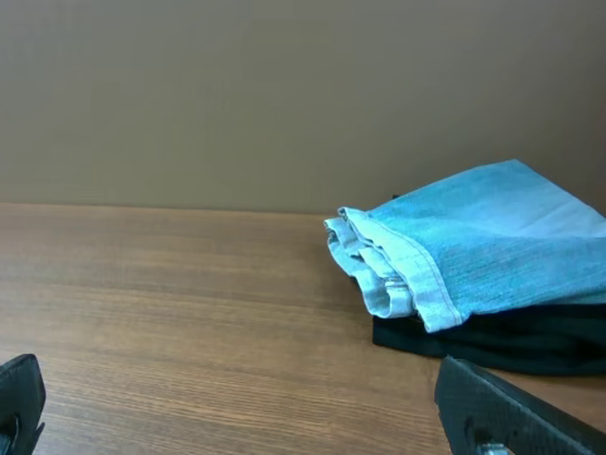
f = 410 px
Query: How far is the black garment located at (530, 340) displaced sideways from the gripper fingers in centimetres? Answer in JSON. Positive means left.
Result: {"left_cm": -23.4}
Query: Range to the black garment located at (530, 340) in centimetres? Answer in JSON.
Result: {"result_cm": 33.8}
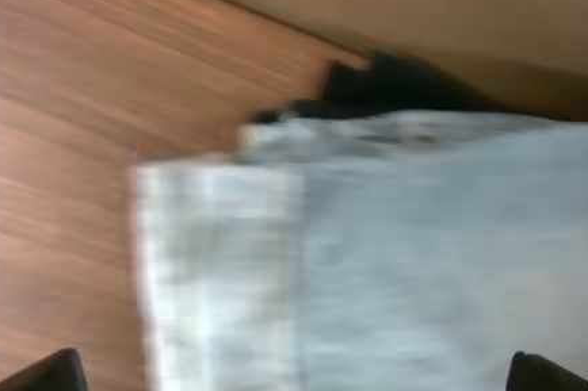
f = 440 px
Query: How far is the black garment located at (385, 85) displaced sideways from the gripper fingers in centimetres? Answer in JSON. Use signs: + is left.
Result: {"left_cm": -4.4}
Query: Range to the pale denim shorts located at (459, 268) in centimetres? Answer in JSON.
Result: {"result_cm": 20.6}
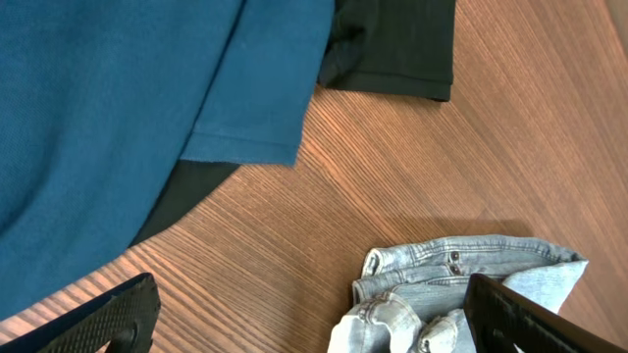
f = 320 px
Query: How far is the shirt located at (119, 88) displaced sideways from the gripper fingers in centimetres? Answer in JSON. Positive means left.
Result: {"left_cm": 10.7}
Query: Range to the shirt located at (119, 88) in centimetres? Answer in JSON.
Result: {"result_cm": 17.4}
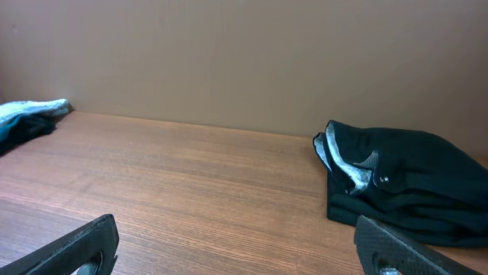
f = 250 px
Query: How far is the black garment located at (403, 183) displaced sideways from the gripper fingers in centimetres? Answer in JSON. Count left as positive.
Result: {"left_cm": -24.0}
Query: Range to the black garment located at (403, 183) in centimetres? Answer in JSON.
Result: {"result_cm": 36.6}
